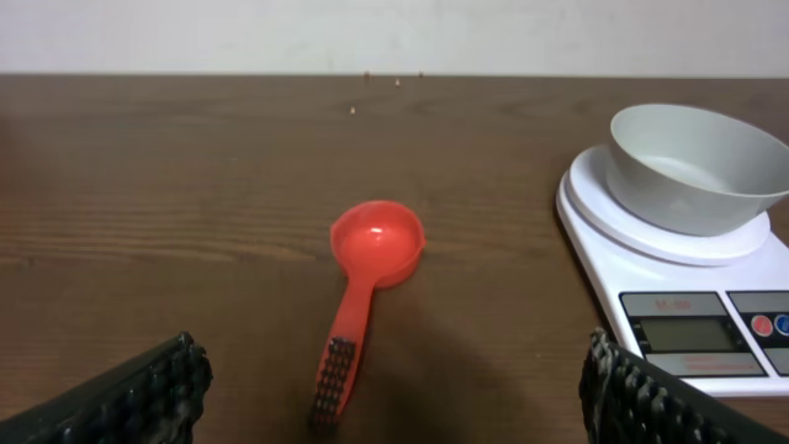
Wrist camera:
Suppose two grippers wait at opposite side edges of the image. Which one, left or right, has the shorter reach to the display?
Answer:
right
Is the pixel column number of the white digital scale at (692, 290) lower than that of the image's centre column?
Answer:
no
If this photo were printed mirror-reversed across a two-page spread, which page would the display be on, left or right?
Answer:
left
